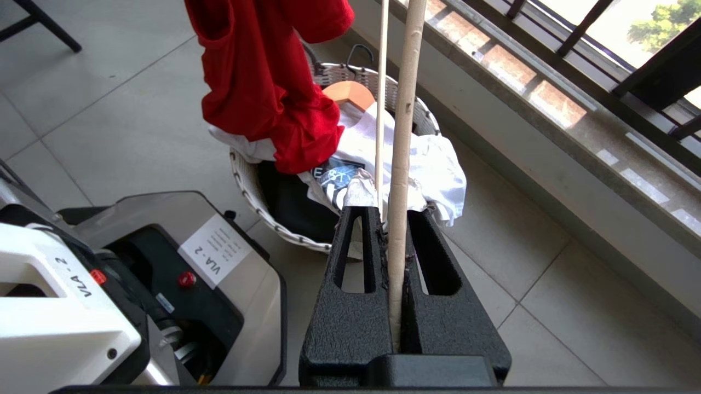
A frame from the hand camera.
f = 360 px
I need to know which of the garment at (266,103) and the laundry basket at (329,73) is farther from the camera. The laundry basket
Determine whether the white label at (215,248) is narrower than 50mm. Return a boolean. False
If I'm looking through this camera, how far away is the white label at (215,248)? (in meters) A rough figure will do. 0.63m
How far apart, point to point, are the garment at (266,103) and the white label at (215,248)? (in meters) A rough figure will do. 0.29m
